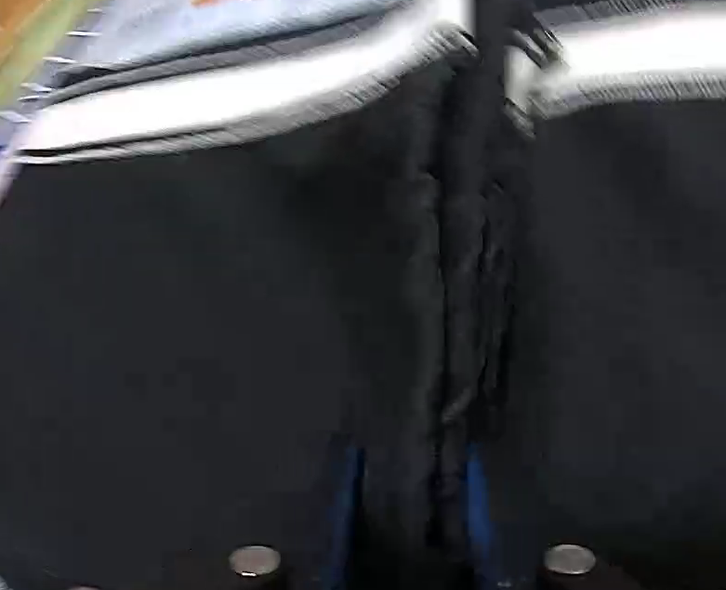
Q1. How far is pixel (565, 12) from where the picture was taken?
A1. 19.8cm

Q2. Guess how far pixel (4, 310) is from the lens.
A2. 23.8cm

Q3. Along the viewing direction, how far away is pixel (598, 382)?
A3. 12.3cm

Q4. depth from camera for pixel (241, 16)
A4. 33.5cm

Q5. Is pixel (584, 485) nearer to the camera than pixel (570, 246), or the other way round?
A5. pixel (584, 485)

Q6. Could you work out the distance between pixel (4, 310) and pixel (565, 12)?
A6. 28.2cm

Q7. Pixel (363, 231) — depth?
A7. 17.2cm

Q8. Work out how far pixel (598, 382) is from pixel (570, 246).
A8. 3.7cm

